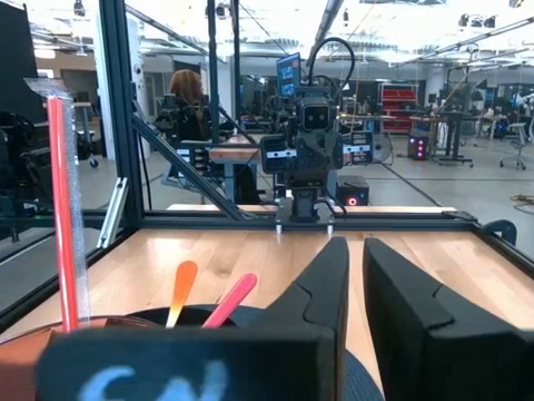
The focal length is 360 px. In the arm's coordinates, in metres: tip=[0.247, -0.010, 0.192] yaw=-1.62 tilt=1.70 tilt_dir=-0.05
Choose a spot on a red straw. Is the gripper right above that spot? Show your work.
Red straw: pixel (57, 131)
Spot straight below the gripper: below the picture
Gap right in the picture ≈ -0.122 m
Gap up in the picture ≈ 0.050 m
Picture right, in the arm's axes = (cos(yaw), sin(yaw)) = (cos(-1.62), sin(-1.62)) = (-0.049, -0.999)
Picture up, in the arm's axes = (-sin(yaw), cos(yaw)) = (0.999, -0.049)
Move = gap right × picture right + gap up × picture up = -0.122 × (-0.049, -0.999) + 0.050 × (0.999, -0.049) = (0.056, 0.119) m
Goal = tip + move = (0.247, -0.010) + (0.056, 0.119) = (0.303, 0.109) m
Length of the move = √(0.056² + 0.119²) = 0.132 m
Lined up (within 0.02 m)? 0.132 ≥ 0.02, so no
